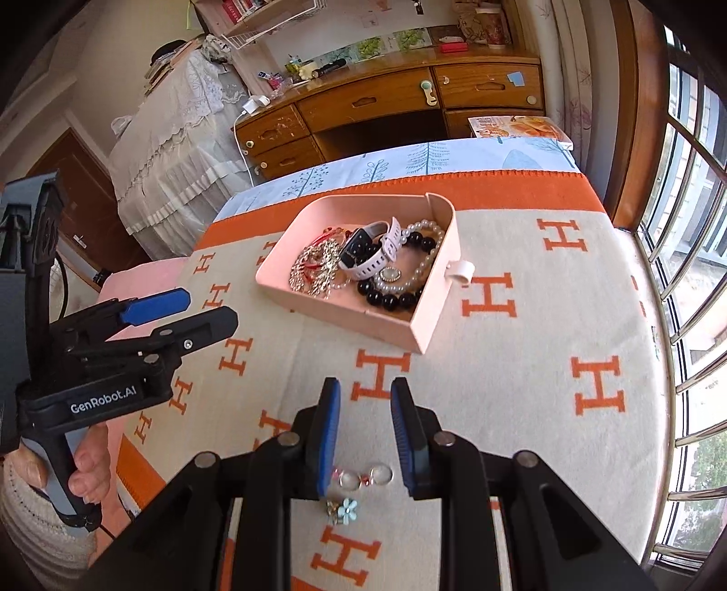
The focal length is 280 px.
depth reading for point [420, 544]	13.8 cm
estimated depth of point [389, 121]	87.9 cm
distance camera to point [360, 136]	101.2 cm
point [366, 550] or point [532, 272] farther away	point [532, 272]
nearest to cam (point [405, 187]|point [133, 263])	point [405, 187]
